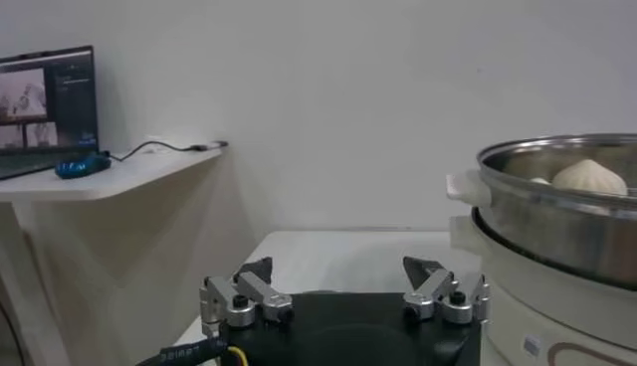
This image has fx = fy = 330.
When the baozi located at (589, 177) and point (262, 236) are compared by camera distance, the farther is point (262, 236).
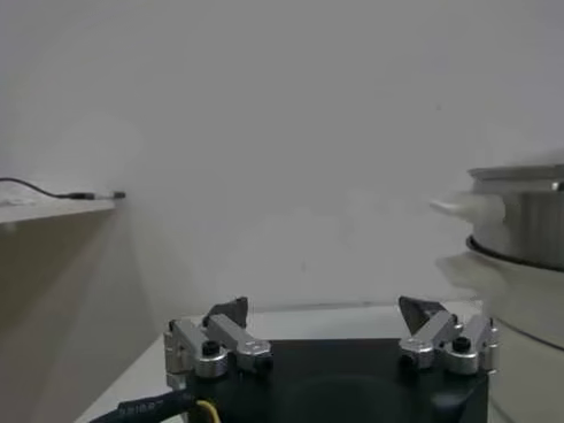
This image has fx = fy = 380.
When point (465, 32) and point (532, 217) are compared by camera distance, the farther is point (465, 32).
